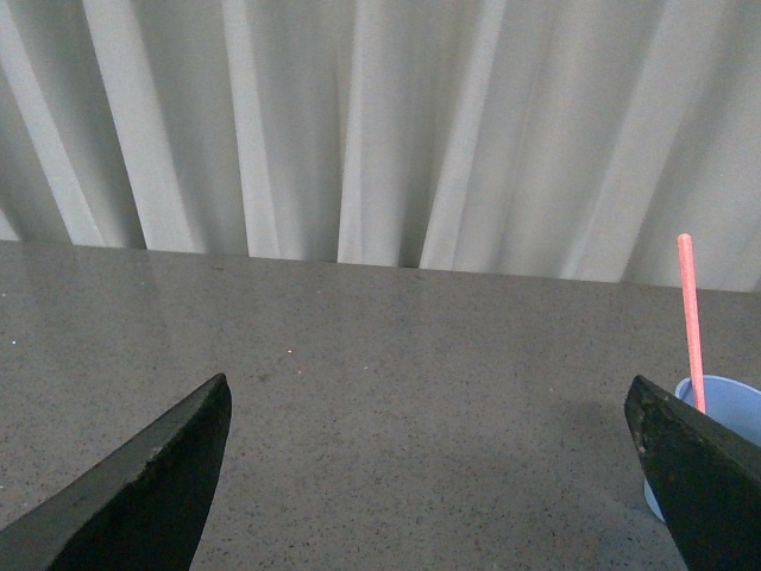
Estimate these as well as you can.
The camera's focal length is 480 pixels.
- left or right of the jaws: the blue cup at pixel (733, 403)
= right
- What's the forward offset of the blue cup at pixel (733, 403) from the fingertips along the tool axis? I need it in inches. Roughly is fine. Digits only.
= 7
